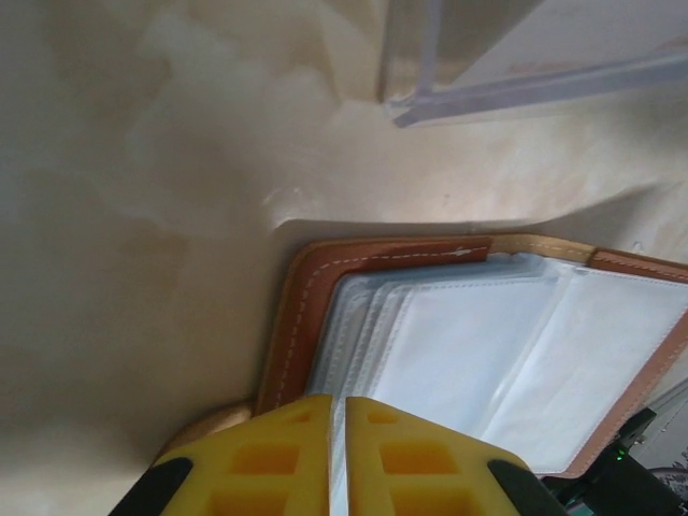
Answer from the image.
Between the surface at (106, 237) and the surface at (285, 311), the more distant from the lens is the surface at (285, 311).
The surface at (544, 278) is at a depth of 11.0 cm.
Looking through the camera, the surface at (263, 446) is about 7.1 cm away.
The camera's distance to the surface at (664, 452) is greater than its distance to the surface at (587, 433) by 44.1 cm.
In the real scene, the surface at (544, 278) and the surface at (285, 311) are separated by 7.0 cm, point to point.
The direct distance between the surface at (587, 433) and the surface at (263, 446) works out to 15.6 cm.
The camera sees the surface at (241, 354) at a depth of 8.8 cm.
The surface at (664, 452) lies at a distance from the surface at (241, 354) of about 76.7 cm.
